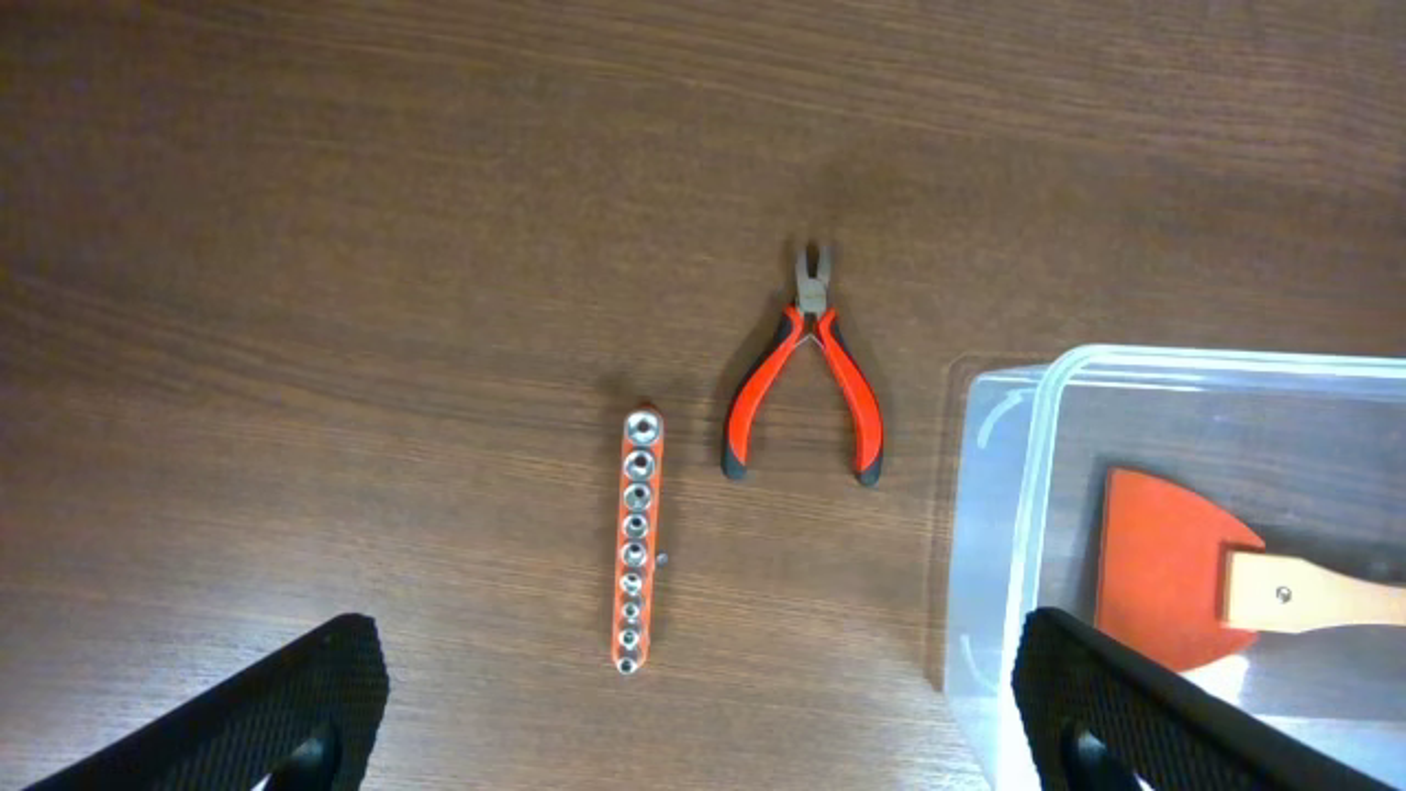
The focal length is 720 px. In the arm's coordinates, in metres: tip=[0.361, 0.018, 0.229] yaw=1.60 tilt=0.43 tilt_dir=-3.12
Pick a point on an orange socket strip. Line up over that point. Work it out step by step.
Orange socket strip: pixel (642, 442)
Spot straight below the gripper: (701, 456)
Gap right in the image ≈ -0.026 m
Gap up in the image ≈ 0.009 m
Image right, in the arm's axes = (cos(yaw), sin(yaw)) = (cos(1.60), sin(1.60)) = (-0.029, 1.000)
Image up, in the arm's axes = (-sin(yaw), cos(yaw)) = (-1.000, -0.029)
Move = gap right × image right + gap up × image up = -0.026 × (-0.029, 1.000) + 0.009 × (-1.000, -0.029) = (-0.008, -0.026) m
New position = tip + move = (0.361, 0.018) + (-0.008, -0.026) = (0.353, -0.008) m
Distance to move = √((-0.008)² + (-0.026)²) = 0.027 m
Lined up before the move (within 0.02 m)? 0.027 ≥ 0.02, so no
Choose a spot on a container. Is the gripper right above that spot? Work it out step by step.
Container: pixel (1270, 429)
Spot straight below the gripper: (701, 456)
Gap right in the image ≈ 0.273 m
Gap up in the image ≈ 0.014 m
Image right, in the arm's axes = (cos(yaw), sin(yaw)) = (cos(1.60), sin(1.60)) = (-0.029, 1.000)
Image up, in the arm's axes = (-sin(yaw), cos(yaw)) = (-1.000, -0.029)
Move = gap right × image right + gap up × image up = 0.273 × (-0.029, 1.000) + 0.014 × (-1.000, -0.029) = (-0.022, 0.273) m
New position = tip + move = (0.361, 0.018) + (-0.022, 0.273) = (0.339, 0.291) m
Distance to move = √((-0.022)² + 0.273²) = 0.274 m
Lined up (within 0.02 m)? 0.274 ≥ 0.02, so no
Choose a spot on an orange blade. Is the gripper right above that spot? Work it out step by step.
Orange blade: pixel (1169, 535)
Spot straight below the gripper: (701, 456)
Gap right in the image ≈ 0.218 m
Gap up in the image ≈ -0.034 m
Image right, in the arm's axes = (cos(yaw), sin(yaw)) = (cos(1.60), sin(1.60)) = (-0.029, 1.000)
Image up, in the arm's axes = (-sin(yaw), cos(yaw)) = (-1.000, -0.029)
Move = gap right × image right + gap up × image up = 0.218 × (-0.029, 1.000) + (-0.034) × (-1.000, -0.029) = (0.028, 0.219) m
New position = tip + move = (0.361, 0.018) + (0.028, 0.219) = (0.389, 0.237) m
Distance to move = √(0.028² + 0.219²) = 0.221 m
Lined up (within 0.02 m)? 0.221 ≥ 0.02, so no
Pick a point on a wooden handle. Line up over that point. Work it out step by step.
Wooden handle: pixel (1290, 596)
Spot straight below the gripper: (701, 456)
Gap right in the image ≈ 0.268 m
Gap up in the image ≈ -0.061 m
Image right, in the arm's axes = (cos(yaw), sin(yaw)) = (cos(1.60), sin(1.60)) = (-0.029, 1.000)
Image up, in the arm's axes = (-sin(yaw), cos(yaw)) = (-1.000, -0.029)
Move = gap right × image right + gap up × image up = 0.268 × (-0.029, 1.000) + (-0.061) × (-1.000, -0.029) = (0.053, 0.270) m
New position = tip + move = (0.361, 0.018) + (0.053, 0.270) = (0.414, 0.288) m
Distance to move = √(0.053² + 0.270²) = 0.275 m
Lined up before the move (within 0.02 m)? 0.275 ≥ 0.02, so no
